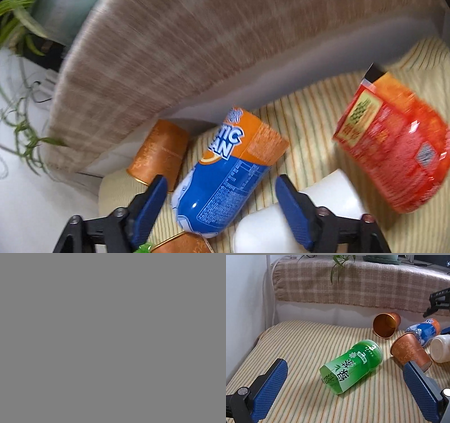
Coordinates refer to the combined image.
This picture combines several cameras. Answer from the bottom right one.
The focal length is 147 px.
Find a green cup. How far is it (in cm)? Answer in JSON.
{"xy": [351, 366], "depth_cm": 23.5}
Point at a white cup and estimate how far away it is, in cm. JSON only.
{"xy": [445, 348], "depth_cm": 27.1}
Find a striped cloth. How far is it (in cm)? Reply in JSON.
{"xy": [319, 419], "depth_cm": 19.2}
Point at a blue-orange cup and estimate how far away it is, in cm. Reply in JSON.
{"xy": [424, 331], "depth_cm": 32.9}
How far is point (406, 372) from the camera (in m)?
0.10
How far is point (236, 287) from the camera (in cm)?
29.8
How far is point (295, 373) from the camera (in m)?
0.28
